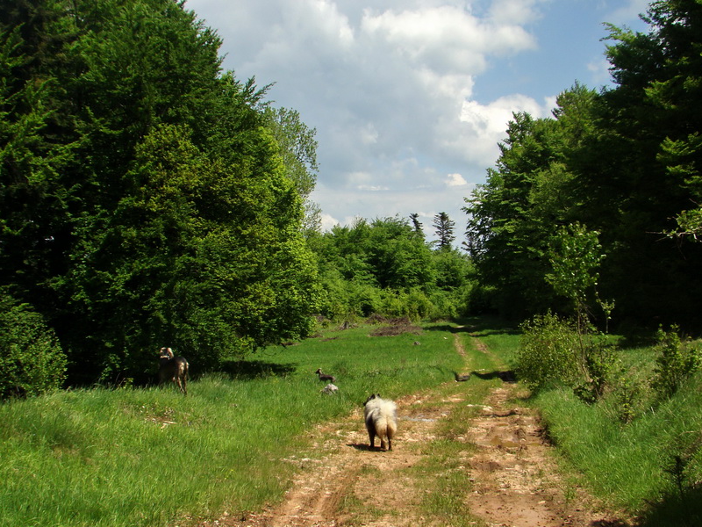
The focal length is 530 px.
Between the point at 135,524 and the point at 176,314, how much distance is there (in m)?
12.7

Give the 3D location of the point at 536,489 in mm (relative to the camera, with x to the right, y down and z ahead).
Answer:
(2834, 3451, 7982)

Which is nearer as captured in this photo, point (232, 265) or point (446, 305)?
point (232, 265)

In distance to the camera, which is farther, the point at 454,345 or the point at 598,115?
the point at 454,345

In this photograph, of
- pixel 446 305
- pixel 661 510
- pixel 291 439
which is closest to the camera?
pixel 661 510

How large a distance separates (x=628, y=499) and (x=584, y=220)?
23117 millimetres

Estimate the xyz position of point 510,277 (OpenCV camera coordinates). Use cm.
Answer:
(1407, 120, 4623)

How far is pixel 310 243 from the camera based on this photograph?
38875mm

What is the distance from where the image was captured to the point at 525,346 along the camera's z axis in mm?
18514

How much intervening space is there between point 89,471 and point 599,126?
2609 centimetres

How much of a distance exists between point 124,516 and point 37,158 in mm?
14165

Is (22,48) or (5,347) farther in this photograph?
(22,48)

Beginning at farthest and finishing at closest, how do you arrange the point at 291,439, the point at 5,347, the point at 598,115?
the point at 598,115
the point at 5,347
the point at 291,439

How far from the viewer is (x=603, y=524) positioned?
6.35m

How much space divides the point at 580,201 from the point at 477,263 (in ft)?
71.3

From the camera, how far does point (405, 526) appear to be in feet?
21.3

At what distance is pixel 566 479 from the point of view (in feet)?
27.2

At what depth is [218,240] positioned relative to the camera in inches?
753

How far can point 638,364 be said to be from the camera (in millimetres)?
13762

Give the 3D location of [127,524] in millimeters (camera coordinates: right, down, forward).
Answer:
(-2430, 2842, 5809)

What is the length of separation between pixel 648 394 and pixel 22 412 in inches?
440

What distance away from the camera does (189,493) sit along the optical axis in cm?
691

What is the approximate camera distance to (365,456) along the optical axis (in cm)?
1029
